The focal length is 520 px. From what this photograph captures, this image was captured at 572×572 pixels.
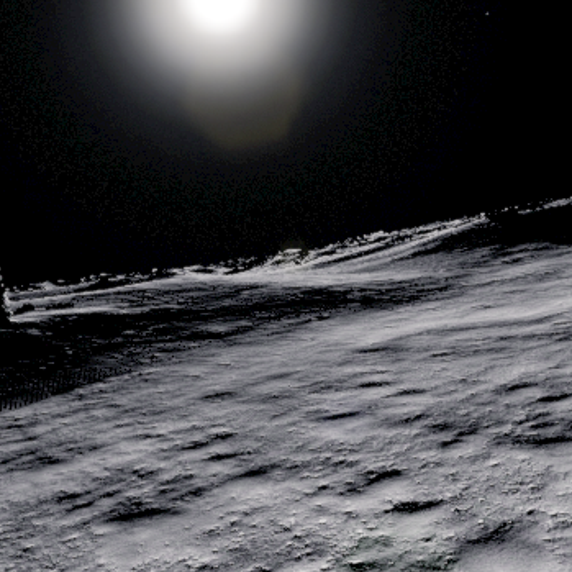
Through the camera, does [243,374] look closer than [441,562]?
No

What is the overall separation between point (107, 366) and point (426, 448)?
45.3 ft

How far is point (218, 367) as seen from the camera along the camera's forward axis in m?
16.2

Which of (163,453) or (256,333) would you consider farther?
(256,333)

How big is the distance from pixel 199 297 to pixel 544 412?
2286cm

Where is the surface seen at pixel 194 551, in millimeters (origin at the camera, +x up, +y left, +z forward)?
(-3161, 1072, 6019)

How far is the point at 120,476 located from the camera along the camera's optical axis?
9121 millimetres

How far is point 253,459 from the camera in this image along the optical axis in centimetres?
866

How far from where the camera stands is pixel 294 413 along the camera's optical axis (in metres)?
10.7

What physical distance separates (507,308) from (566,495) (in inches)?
503

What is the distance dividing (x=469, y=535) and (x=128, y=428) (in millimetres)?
8767

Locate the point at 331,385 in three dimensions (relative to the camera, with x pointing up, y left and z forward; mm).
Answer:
(-2430, -1108, 12195)

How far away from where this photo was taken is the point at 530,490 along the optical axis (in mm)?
5692

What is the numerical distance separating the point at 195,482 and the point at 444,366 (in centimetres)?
657

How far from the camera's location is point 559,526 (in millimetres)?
4849

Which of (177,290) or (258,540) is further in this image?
(177,290)

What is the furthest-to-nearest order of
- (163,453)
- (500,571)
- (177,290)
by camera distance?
(177,290), (163,453), (500,571)

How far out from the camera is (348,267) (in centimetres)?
4070

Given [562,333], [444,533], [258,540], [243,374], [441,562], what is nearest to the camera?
[441,562]

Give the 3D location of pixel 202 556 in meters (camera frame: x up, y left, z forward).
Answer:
(-3.14, 0.95, 5.86)

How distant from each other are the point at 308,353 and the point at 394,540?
1074cm

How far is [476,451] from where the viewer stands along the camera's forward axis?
7.16 m

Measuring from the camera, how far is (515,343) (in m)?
12.8
